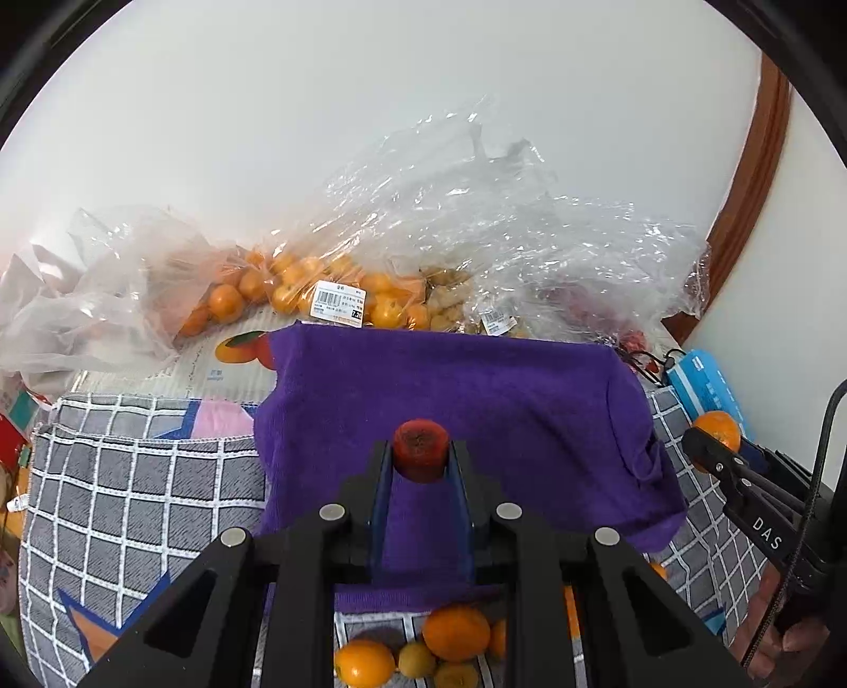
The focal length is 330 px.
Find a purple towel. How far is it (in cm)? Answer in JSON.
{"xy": [557, 421], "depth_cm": 28.3}
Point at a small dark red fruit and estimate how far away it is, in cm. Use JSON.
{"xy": [419, 445], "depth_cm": 11.7}
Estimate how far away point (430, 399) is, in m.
0.28
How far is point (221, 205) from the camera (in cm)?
29.0
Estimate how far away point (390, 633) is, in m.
0.15
